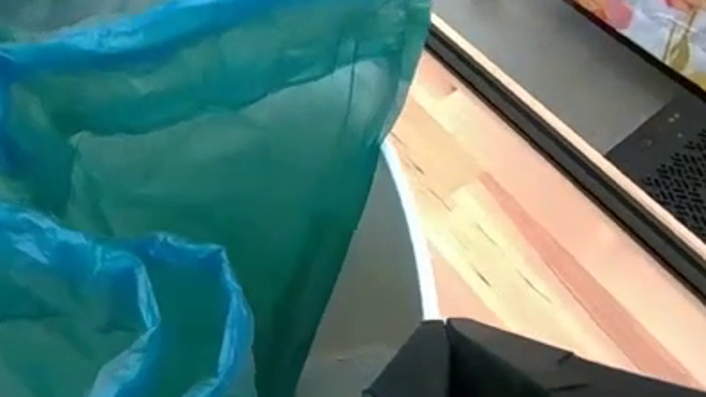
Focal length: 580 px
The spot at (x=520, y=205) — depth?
Looks like 53.7 centimetres.

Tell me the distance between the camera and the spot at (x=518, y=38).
Roughly 179.4 centimetres from the viewpoint.

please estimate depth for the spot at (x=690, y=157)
The camera is 81.1 centimetres from the spot at (x=690, y=157).

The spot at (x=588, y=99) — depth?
The spot at (x=588, y=99) sits about 160.5 centimetres away.

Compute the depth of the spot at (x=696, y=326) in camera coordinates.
Maybe 44.6 centimetres.

